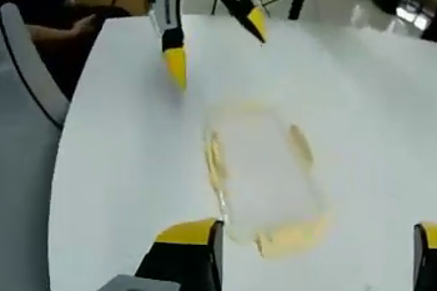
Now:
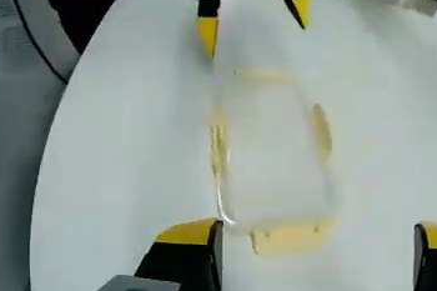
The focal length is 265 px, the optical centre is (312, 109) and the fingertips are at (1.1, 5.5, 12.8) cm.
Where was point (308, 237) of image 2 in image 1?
[307, 239]
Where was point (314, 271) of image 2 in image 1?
[314, 269]
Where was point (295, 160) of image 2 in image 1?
[282, 174]
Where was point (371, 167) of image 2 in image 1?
[350, 174]
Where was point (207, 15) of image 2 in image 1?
[173, 46]
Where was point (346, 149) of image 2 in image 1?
[326, 160]
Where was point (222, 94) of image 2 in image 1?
[206, 124]
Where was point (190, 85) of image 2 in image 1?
[171, 119]
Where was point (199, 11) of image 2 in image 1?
[164, 45]
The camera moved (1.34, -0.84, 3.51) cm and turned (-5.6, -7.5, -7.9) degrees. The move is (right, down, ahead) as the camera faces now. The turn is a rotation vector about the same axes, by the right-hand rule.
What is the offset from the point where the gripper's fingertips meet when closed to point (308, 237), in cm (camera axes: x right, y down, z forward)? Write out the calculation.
Same point in image 1: (307, 239)
Lens distortion: large, but it has little effect on this depth
With the camera's turn undone = (307, 239) rotated by (5.6, 7.5, 7.9) degrees = (326, 209)
Shift in y = 209 - 237 = -28 px
Pixels from centre = 209 - 109 = 100 px
Depth = (focal length * move down - pixels from centre * move ahead) / shift = (265 * (-0.84) - 100 * 3.51) / (-28) = (-222.6 - 351) / (-28) = -573.6 / (-28) = 20.5 cm
Right of the camera ~ -0.3 cm
Down from the camera ~ 10.8 cm
From the fingertips = (right, down, depth) - fingertips = (-0.3, 10.8, 20.5) - (1.1, 5.5, 12.8) = (-1.4, 5.3, 7.7) cm
Between the fingers? no
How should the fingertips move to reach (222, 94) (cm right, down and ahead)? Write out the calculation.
Same point in image 1: (206, 124)
Lens distortion: too large to triangulate
Depth by eye ~ 27.8 cm
Right of the camera ~ -9.8 cm
Down from the camera ~ -1.6 cm
From the fingertips = (right, down, depth) - fingertips = (-9.8, -1.6, 27.8) - (1.1, 5.5, 12.8) = (-10.9, -7.1, 15.0) cm
Between the fingers? no
